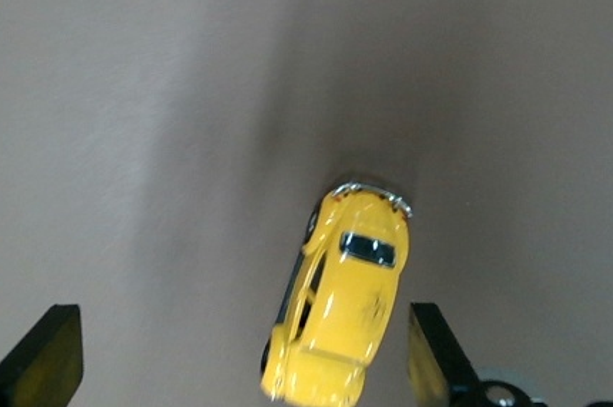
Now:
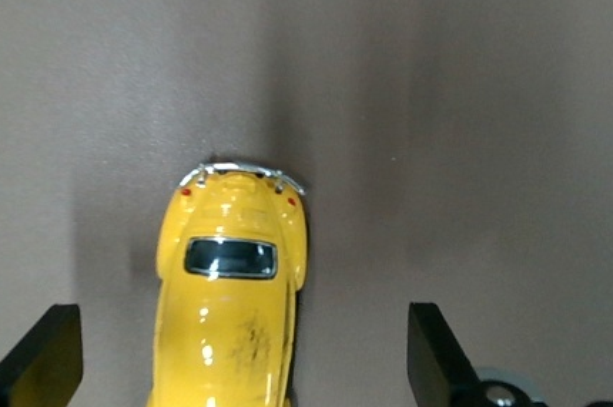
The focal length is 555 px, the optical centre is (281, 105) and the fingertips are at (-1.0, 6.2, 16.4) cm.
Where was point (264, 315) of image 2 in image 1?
[385, 290]
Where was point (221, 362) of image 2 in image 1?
[355, 313]
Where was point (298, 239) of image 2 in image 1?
[405, 245]
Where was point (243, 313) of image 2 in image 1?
[373, 286]
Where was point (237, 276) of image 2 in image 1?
[369, 261]
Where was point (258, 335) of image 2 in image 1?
[380, 302]
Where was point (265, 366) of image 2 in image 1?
[380, 322]
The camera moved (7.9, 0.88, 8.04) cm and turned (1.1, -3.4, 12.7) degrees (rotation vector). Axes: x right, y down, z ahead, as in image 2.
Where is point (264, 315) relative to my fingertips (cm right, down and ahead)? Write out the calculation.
Match in image 1: (385, 290)
Lens distortion: small
Corrected for the turn = (385, 290) rotated by (-1.1, 3.4, -12.7) degrees = (460, 273)
Parallax in x = 460 − 264 = 196 px
Pixels from centre = 460 − 281 = 179 px
Depth = (focal length × move right − pixels from centre × move ahead) ÷ parallax = (555 × 7.9 − 179 × 8.04) ÷ 196 = (4384.5 − 1439.16) ÷ 196 = 2945.34 ÷ 196 = 15.0 cm
Right of the camera = (x − centre x) × depth ÷ focal length = (264 − 281) × 15.0 ÷ 555 = -0.5 cm
Down from the camera = (y − centre y) × depth ÷ focal length = (315 − 105) × 15.0 ÷ 555 = 5.7 cm
From the fingertips = (right, down, depth) − fingertips = (-0.5, 5.7, 15.0) − (-1.0, 6.2, 16.4) = (0.5, -0.5, -1.4) cm
Between the fingers? yes
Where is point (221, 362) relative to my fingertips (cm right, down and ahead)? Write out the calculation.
Match in image 1: (355, 313)
Lens distortion: small
Corrected for the turn = (355, 313) rotated by (-1.1, 3.4, -12.7) degrees = (435, 302)
Parallax in x = 435 − 221 = 214 px
Pixels from centre = 435 − 281 = 154 px
Depth = (focal length × move right − pixels from centre × move ahead) ÷ parallax = (555 × 7.9 − 154 × 8.04) ÷ 214 = (4384.5 − 1238.16) ÷ 214 = 3146.34 ÷ 214 = 14.7 cm
Right of the camera = (x − centre x) × depth ÷ focal length = (221 − 281) × 14.7 ÷ 555 = -1.6 cm
Down from the camera = (y − centre y) × depth ÷ focal length = (362 − 105) × 14.7 ÷ 555 = 6.8 cm
From the fingertips = (right, down, depth) − fingertips = (-1.6, 6.8, 14.7) − (-1.0, 6.2, 16.4) = (-0.6, 0.6, -1.7) cm
Between the fingers? yes
